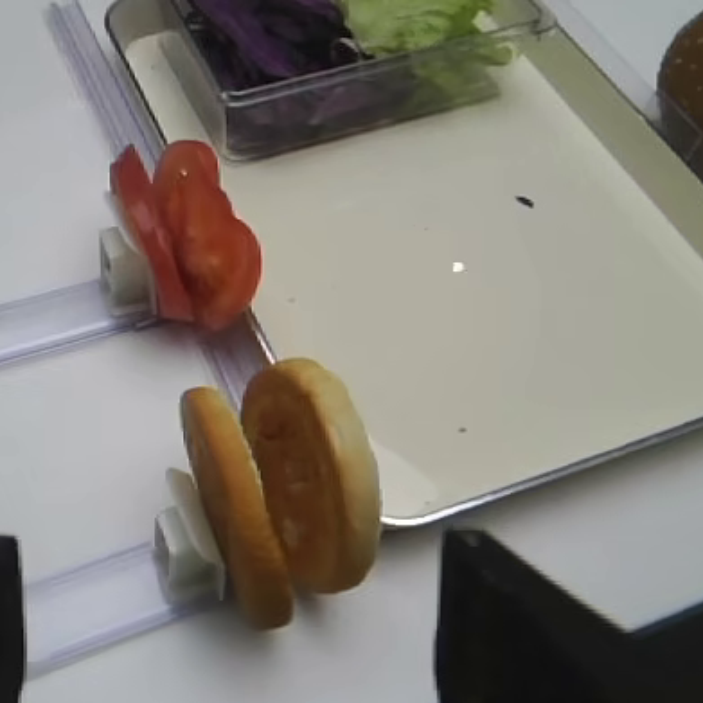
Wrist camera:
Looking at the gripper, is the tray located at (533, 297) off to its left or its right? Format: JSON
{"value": "right"}
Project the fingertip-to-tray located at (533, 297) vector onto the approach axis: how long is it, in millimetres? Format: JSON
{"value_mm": 323}
